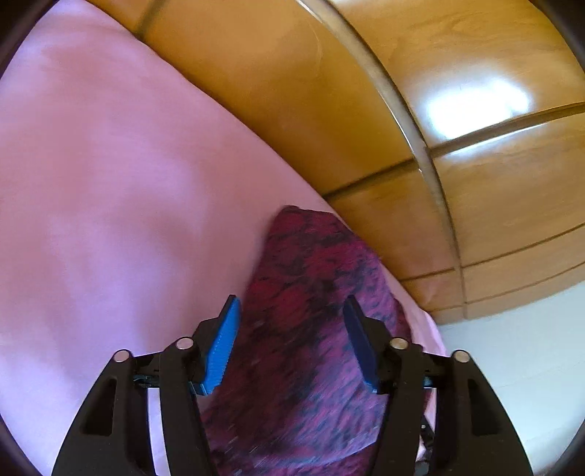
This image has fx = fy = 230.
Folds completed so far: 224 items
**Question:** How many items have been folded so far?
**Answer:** So far, 224 items have been folded.

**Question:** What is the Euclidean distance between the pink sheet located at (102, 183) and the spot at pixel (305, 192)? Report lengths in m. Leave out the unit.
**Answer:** 0.222

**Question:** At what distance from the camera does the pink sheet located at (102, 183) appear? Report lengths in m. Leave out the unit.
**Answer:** 0.098

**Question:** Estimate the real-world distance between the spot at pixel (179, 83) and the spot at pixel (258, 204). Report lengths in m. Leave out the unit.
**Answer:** 0.152

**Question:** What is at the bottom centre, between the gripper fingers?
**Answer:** It is a crumpled dark maroon piece of cloth.

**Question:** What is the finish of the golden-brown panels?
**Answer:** Smooth and glossy

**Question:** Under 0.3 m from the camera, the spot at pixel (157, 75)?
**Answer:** Yes

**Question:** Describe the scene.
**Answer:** A two-fingered gripper with blue tips is at a dark maroon cloth lying on a pink sheet. Behind it is a shiny golden-brown panelled surface, with a pale area at the right.

